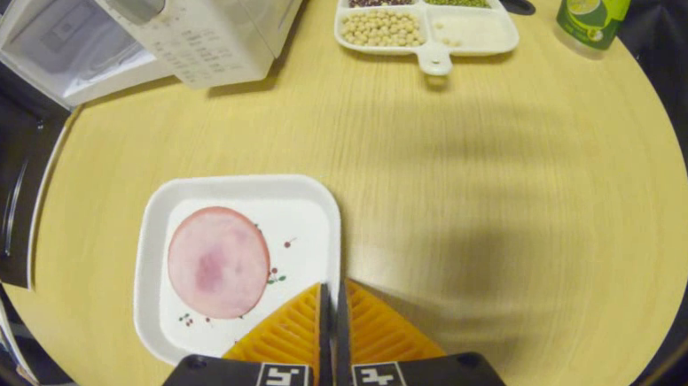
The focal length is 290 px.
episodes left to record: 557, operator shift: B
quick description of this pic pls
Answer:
A gripper reaches over a wooden table with a round pink slice on a square plate, a white appliance with its door open, a divided tray of beans and a green container.
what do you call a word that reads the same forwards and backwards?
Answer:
It's called a palindrome.
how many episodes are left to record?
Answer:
There are 557 episodes left to record.
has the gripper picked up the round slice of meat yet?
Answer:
No, the slice is still lying flat and isn't in the gripper.
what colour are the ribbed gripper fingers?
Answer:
Orange
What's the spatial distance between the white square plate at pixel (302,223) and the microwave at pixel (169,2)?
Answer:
About 17.7 cm, straight-line.
